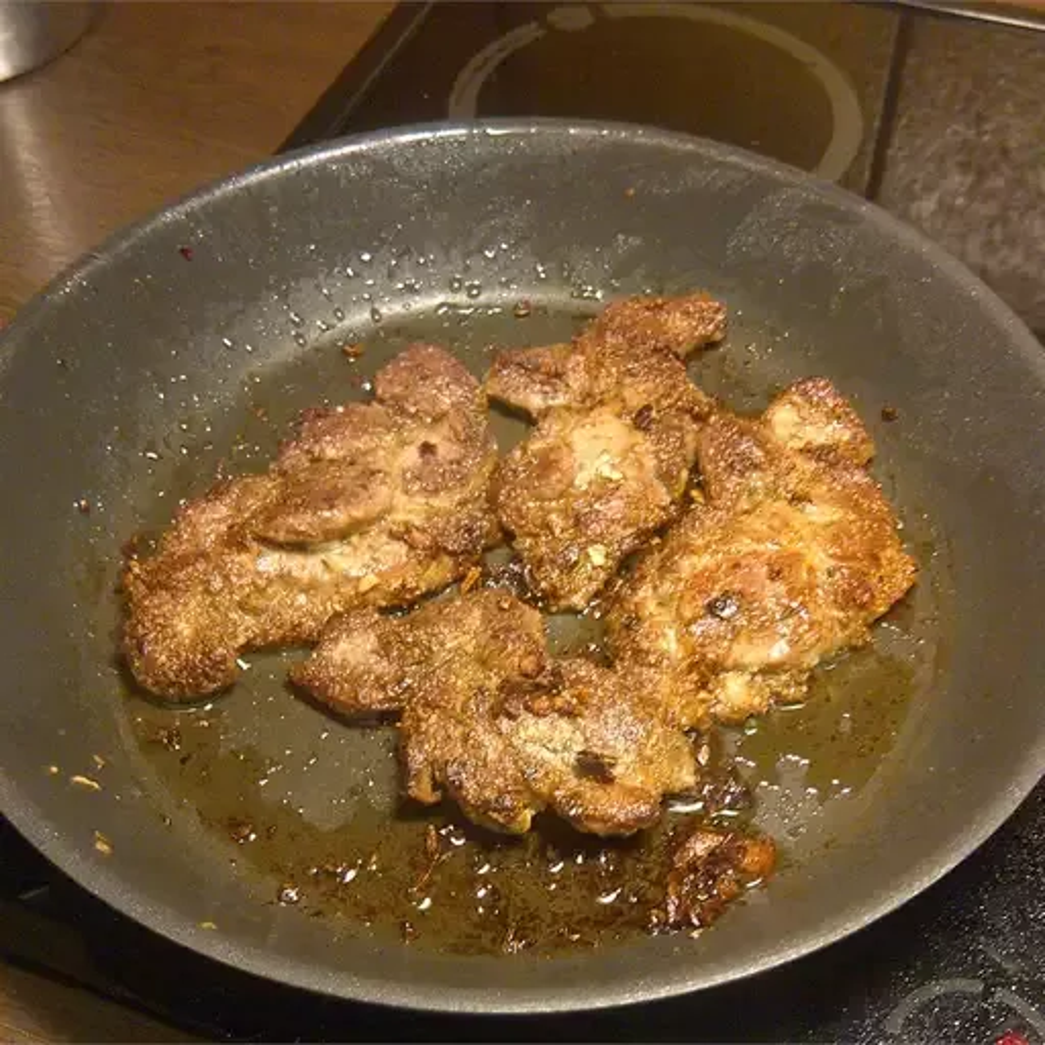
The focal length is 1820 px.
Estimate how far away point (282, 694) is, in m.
0.531
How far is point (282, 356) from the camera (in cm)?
61.6
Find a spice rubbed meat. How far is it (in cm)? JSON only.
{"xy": [505, 717], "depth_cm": 48.9}
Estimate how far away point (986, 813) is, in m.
0.454
